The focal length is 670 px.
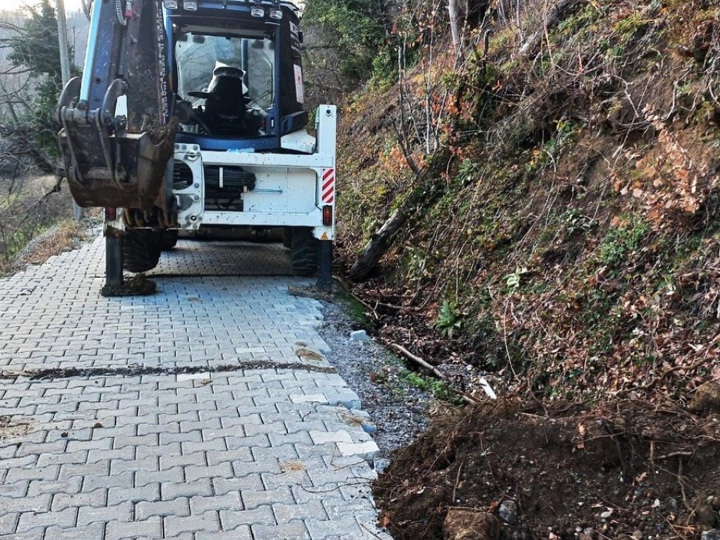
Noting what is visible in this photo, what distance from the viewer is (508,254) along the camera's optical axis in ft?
20.8

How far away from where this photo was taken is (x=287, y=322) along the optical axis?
6.82 meters

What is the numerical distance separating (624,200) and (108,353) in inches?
178

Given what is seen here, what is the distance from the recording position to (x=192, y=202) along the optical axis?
7.64 meters

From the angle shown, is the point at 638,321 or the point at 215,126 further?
the point at 215,126

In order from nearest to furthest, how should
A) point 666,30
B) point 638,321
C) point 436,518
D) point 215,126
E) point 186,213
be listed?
point 436,518
point 638,321
point 666,30
point 186,213
point 215,126

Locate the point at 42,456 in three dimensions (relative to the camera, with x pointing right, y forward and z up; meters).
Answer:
(-1.81, 3.96, -1.07)

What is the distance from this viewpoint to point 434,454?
3647 mm

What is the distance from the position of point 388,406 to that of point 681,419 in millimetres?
2051

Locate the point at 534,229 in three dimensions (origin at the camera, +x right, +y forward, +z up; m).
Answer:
(1.64, 6.17, 0.38)

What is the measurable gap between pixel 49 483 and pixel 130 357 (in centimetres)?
213

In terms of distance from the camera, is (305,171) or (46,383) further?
(305,171)

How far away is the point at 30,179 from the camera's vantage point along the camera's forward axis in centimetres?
2268

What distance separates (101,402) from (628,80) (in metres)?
5.26

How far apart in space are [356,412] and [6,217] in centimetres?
1815

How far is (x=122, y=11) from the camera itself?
20.3 ft

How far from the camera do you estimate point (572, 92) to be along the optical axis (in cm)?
669

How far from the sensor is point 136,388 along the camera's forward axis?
5041 mm

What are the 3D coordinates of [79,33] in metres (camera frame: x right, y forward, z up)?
(-8.59, 21.18, 7.29)

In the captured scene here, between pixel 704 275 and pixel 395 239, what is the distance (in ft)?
15.6

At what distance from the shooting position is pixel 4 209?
20267mm

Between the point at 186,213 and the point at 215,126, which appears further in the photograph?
the point at 215,126

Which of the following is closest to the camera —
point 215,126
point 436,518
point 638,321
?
point 436,518
